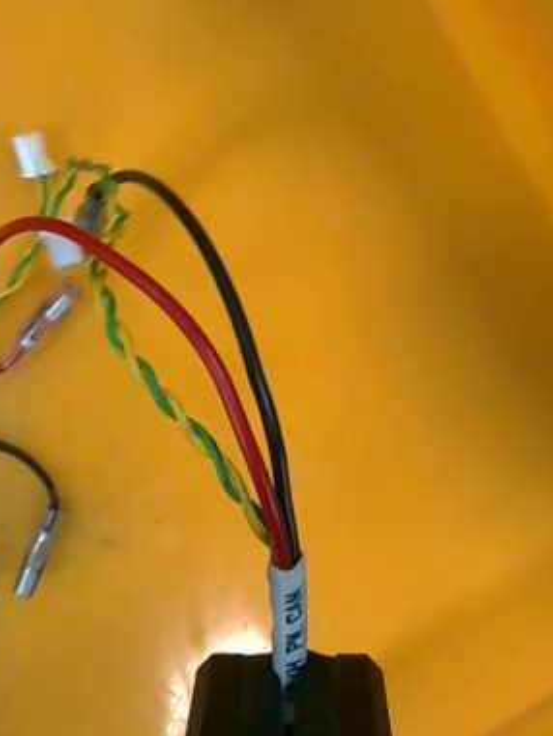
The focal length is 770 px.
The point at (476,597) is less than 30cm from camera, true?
Yes
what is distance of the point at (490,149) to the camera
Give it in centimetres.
I'd say 15.8cm.
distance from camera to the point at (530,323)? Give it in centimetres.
The depth is 17.3cm.
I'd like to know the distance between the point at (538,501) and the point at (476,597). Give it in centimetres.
About 3.0cm, straight-line.
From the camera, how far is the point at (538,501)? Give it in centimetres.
Its depth is about 19.1cm.
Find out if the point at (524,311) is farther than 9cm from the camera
Yes
